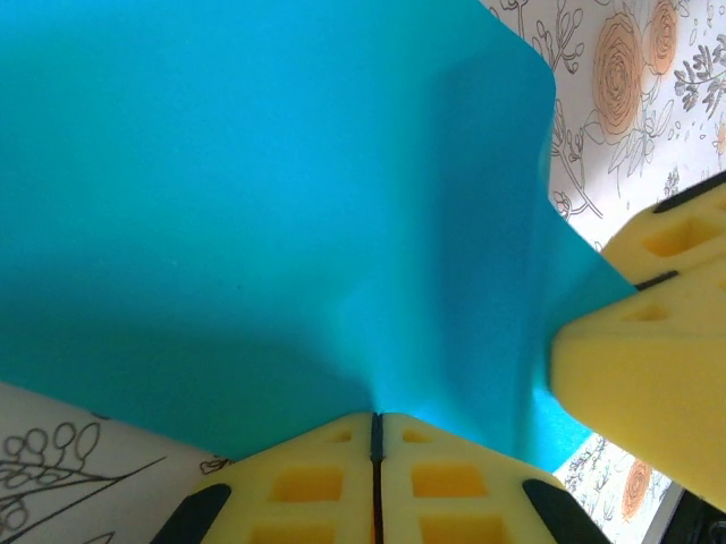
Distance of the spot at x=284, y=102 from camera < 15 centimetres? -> Yes
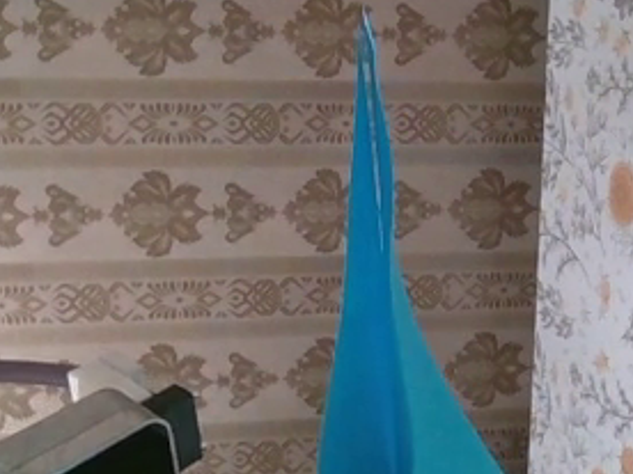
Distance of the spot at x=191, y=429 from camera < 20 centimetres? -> No
